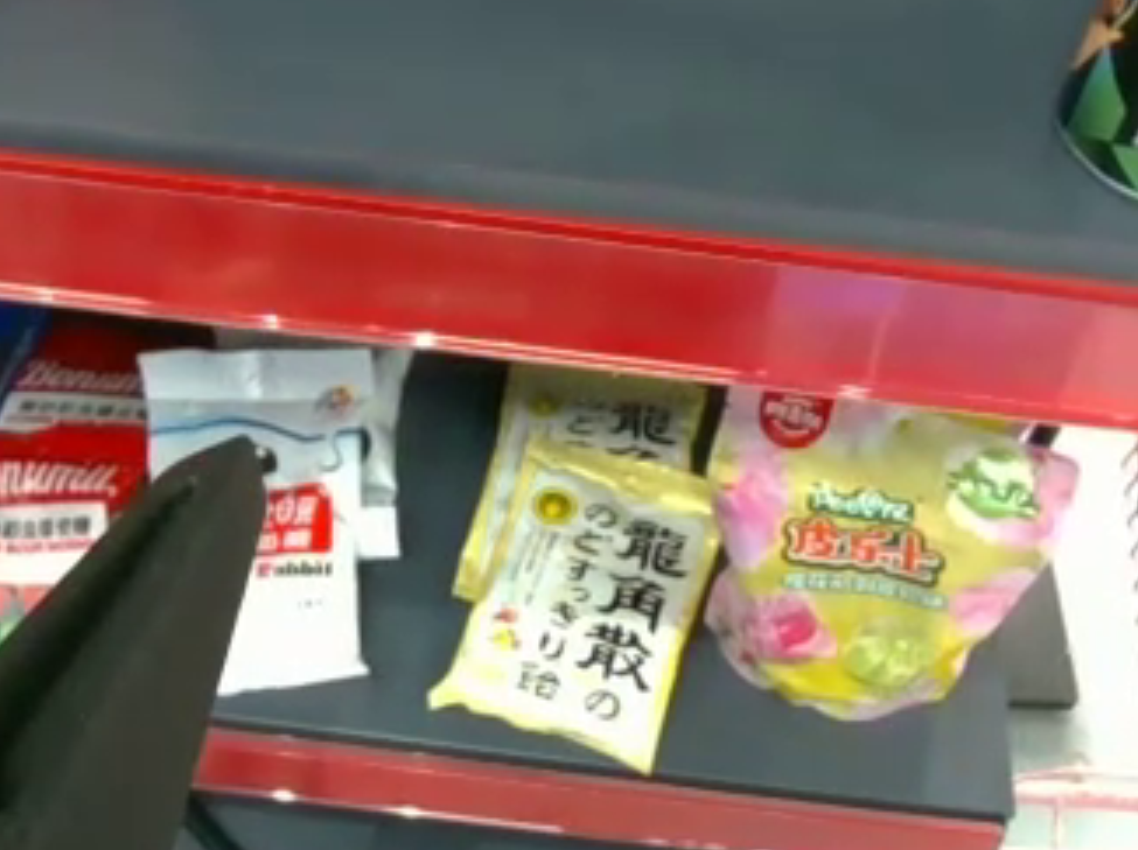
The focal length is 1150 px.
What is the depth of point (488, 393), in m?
0.78
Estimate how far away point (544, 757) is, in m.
0.66
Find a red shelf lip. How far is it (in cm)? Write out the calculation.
Location: (544, 243)
Edge pixels: (499, 351), (515, 219)
Span in the image = √((515 − 499)² + (351 − 219)²) = 133 px
Real span ≈ 3.6 cm
Distance = focal length × real span / span in the image = 1150 × 3.6 / 133 = 31.1 cm
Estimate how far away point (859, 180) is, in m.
0.30
